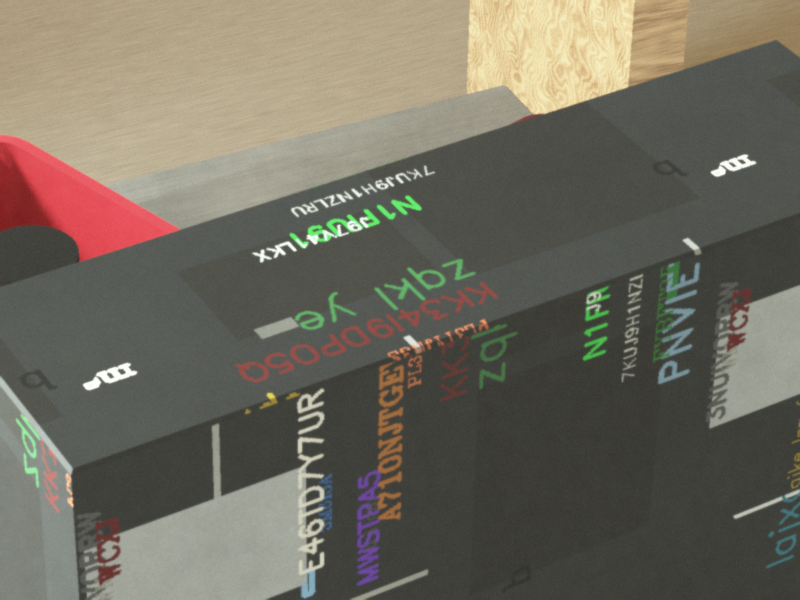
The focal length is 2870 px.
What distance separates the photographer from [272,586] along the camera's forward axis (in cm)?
55.3

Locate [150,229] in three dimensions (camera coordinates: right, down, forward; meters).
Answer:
(-0.088, -0.025, 1.014)

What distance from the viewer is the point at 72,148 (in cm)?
270.8

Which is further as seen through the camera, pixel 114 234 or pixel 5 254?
pixel 114 234

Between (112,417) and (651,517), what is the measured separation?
0.444 ft

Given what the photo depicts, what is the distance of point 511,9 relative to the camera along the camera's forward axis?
8.355 feet

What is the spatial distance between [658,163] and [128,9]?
7.750ft

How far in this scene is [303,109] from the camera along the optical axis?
2.769 m

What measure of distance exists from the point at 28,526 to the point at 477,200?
113 mm

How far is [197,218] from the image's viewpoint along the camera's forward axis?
110.7cm

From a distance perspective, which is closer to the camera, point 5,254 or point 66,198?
point 5,254

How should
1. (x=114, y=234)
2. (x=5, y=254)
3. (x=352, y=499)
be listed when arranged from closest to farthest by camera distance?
(x=352, y=499), (x=5, y=254), (x=114, y=234)

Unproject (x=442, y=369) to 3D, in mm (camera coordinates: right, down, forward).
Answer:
(8, 13, 546)

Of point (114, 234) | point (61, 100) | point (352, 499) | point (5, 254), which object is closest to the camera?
point (352, 499)

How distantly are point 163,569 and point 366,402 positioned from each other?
49 mm

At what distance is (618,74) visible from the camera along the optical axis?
2389mm

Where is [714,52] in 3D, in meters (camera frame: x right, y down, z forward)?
(0.314, -0.247, 2.866)

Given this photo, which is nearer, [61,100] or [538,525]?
[538,525]

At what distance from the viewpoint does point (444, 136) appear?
1.156 m

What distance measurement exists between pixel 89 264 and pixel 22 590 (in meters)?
0.065

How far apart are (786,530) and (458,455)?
104 millimetres

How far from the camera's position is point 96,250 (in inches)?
41.10

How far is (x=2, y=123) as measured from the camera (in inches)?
107.90
